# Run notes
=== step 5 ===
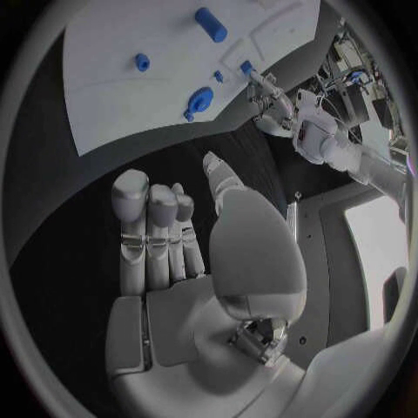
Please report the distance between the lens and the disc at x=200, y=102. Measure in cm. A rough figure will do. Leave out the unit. 21
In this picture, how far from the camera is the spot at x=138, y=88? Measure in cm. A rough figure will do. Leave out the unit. 11
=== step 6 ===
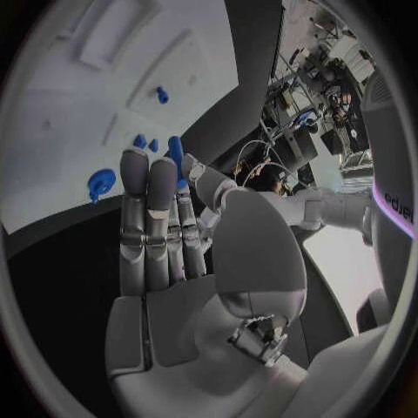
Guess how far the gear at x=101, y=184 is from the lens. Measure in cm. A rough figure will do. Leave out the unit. 18
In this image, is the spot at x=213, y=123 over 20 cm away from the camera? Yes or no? yes
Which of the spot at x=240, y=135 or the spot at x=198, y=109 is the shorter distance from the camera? spot at x=198, y=109
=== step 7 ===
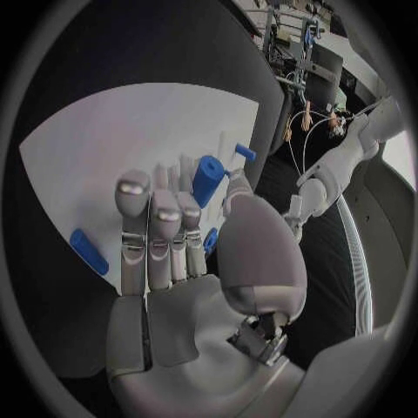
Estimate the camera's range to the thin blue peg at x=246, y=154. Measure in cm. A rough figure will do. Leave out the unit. 23
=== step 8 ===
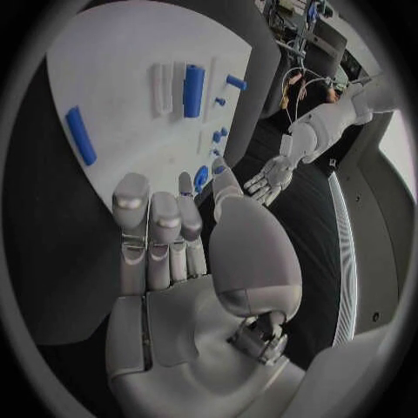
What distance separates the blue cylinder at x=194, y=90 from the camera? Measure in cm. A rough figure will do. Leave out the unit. 13
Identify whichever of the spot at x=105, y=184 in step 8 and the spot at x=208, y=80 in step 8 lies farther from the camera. spot at x=208, y=80 in step 8
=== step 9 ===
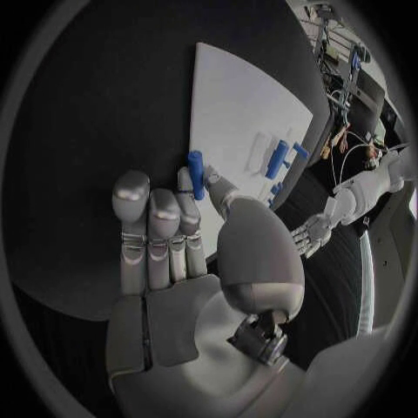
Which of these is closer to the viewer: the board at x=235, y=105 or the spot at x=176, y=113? spot at x=176, y=113
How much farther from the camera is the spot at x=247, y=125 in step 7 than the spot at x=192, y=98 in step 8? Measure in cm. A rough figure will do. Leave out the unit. 11
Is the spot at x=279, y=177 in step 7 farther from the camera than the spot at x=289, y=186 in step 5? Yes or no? no
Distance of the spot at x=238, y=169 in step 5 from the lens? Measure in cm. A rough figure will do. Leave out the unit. 123
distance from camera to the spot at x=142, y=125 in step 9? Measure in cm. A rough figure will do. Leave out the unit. 8
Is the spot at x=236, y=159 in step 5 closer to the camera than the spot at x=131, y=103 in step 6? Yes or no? no
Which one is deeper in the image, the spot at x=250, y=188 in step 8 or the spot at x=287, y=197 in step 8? spot at x=287, y=197 in step 8
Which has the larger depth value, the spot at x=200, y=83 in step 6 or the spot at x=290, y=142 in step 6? spot at x=290, y=142 in step 6
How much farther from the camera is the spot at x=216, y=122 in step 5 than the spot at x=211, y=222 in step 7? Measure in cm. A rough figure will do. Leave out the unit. 11
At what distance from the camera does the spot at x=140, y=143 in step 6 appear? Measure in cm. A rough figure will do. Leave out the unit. 17
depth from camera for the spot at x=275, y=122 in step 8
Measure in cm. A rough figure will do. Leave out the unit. 221
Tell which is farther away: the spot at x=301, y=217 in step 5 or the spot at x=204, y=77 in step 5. spot at x=301, y=217 in step 5
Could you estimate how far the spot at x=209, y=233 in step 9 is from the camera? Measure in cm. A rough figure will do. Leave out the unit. 26
